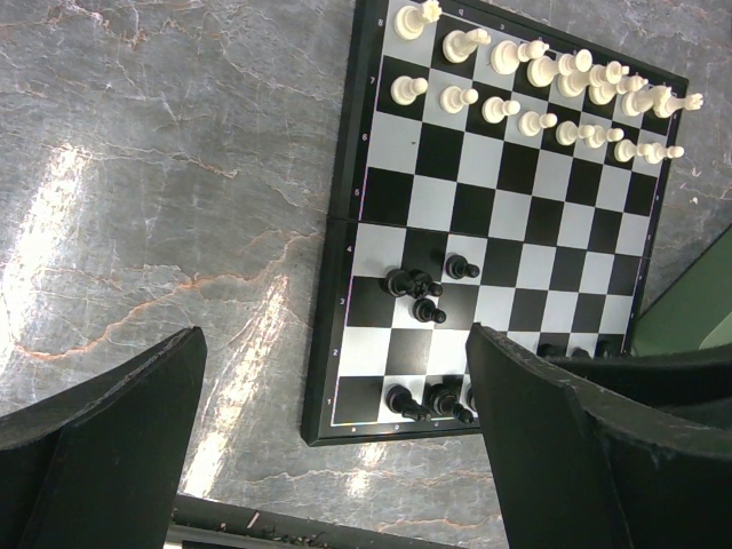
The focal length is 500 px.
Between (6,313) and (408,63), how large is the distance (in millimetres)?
255

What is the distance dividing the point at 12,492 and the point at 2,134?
228mm

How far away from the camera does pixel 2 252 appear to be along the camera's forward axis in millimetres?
231

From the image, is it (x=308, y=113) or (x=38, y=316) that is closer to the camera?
(x=38, y=316)

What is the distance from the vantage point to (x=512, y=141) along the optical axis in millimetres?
331

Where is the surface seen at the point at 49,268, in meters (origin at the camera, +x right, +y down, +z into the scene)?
(-0.160, -0.003, 0.241)

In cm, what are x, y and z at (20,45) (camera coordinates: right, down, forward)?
(-16.1, -10.7, 22.0)

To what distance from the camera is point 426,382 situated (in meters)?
0.335

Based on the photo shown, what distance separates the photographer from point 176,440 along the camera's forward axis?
0.119 m

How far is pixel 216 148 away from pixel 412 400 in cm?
19.7

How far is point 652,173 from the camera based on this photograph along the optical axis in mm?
396

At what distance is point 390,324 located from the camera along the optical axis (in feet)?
1.033

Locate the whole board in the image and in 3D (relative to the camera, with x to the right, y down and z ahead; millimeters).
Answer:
[490,217], at (82, -38, 334)

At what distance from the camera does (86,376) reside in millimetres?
257

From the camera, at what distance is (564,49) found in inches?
13.28

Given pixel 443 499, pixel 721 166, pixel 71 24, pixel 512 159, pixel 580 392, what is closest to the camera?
pixel 580 392

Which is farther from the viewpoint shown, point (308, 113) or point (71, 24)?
point (308, 113)

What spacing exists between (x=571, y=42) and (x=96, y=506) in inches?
14.73

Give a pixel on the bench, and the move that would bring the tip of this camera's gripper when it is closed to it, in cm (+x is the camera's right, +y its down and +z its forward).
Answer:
(78, 172), offset (-13.5, -7.0, 9.0)
